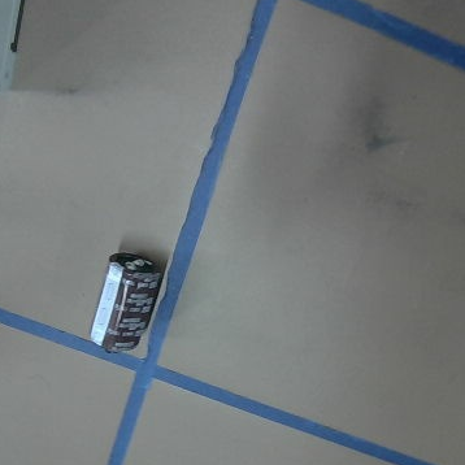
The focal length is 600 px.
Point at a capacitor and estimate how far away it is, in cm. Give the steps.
Location: (133, 276)
Opposite edges: (114, 351), (138, 256)
Size in pixels = sqrt((138 - 114)**2 + (351 - 256)**2) = 98 px
True size ~ 5.7 cm
Depth = focal length * true size / size in pixels = 600 * 5.7 / 98 = 34.9 cm
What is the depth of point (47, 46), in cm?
32.0
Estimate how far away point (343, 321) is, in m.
0.364
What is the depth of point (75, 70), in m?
0.323
